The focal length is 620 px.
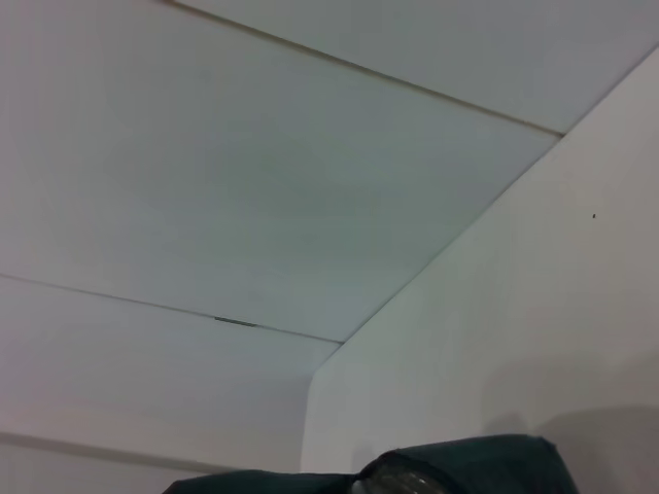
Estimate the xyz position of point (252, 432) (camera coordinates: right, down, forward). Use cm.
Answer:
(-13.4, 29.6, 100.8)

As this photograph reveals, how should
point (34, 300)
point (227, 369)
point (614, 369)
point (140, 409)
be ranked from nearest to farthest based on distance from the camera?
point (614, 369), point (34, 300), point (227, 369), point (140, 409)

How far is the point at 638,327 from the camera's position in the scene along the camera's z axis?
29.3cm

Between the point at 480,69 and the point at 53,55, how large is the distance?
24.7cm

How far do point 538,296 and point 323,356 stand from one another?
38.9 cm

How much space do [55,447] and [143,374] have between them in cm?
61.1

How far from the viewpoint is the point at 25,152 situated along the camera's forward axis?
17.22 inches

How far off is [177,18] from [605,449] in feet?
1.012

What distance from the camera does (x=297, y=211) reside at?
48.4cm

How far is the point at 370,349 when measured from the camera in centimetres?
61.9

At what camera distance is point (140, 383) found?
825 millimetres

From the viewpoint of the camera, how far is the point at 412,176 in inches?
17.41

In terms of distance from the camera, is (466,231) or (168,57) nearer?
(168,57)

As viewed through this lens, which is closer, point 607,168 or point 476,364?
point 607,168

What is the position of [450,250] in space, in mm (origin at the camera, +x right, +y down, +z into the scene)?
(93, 1, 508)

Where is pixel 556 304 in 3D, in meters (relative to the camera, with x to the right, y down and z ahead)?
(0.125, 0.031, 0.357)

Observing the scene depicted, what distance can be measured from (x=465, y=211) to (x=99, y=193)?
27.7cm

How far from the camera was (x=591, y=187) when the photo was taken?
0.357 m

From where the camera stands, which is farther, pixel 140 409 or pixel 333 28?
pixel 140 409

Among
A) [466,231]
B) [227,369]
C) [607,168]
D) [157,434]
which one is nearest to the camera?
[607,168]

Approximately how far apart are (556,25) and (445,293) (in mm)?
227

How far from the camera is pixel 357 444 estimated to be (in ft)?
1.909

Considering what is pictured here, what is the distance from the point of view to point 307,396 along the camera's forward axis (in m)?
0.846
